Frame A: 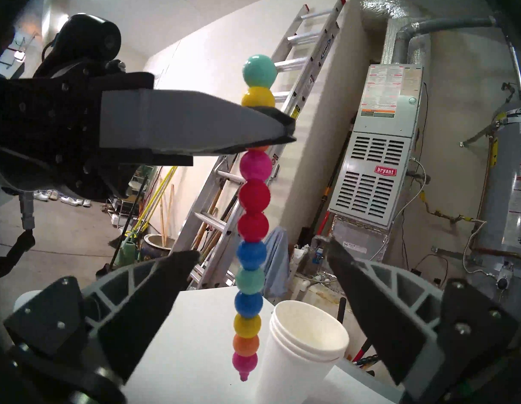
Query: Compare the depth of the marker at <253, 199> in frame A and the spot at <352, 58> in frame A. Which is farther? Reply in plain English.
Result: It's the spot at <352, 58> in frame A.
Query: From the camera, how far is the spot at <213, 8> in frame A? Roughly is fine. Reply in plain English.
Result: Depth: 2.4 metres.
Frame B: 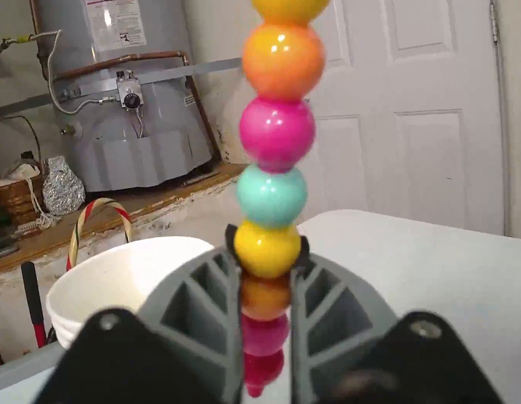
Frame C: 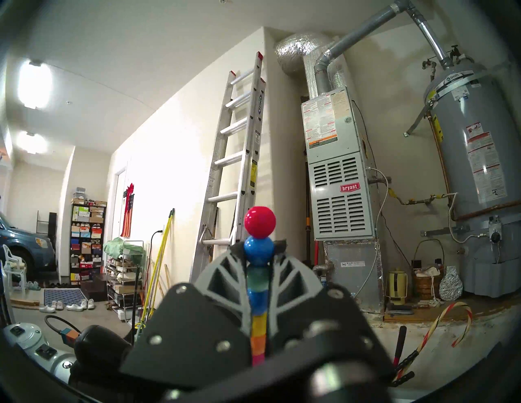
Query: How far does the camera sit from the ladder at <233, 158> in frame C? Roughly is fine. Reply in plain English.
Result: Looks like 1.4 metres.
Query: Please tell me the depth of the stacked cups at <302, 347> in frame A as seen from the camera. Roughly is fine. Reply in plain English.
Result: Somewhere near 0.2 metres.
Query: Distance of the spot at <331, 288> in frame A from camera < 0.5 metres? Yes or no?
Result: no
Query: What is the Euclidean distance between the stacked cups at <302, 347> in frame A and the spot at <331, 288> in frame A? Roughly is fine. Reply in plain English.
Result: roughly 1.3 metres
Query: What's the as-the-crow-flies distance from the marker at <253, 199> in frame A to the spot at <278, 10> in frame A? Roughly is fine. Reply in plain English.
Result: About 2.6 metres, straight-line.
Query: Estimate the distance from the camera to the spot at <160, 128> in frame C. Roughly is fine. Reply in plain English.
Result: I'd estimate 2.8 metres.
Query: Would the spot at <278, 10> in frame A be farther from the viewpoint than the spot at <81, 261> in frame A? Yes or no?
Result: yes
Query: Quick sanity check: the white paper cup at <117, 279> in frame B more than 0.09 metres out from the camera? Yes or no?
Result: yes
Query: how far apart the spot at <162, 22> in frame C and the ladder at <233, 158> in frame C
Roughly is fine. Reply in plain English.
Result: It comes to 1.8 metres.
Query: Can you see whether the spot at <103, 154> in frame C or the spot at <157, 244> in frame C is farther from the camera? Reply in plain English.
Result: It would be the spot at <103, 154> in frame C.
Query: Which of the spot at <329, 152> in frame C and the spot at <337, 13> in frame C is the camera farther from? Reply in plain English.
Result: The spot at <337, 13> in frame C, it's more distant.
